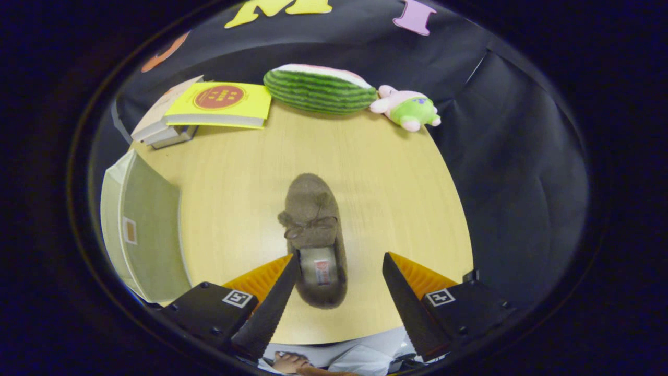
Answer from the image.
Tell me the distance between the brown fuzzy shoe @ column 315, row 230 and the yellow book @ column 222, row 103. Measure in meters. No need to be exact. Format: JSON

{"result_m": 0.40}

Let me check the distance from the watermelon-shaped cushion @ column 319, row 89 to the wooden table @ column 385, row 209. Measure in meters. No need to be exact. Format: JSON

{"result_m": 0.33}

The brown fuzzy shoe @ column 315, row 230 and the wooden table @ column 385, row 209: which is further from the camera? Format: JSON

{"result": "wooden table"}

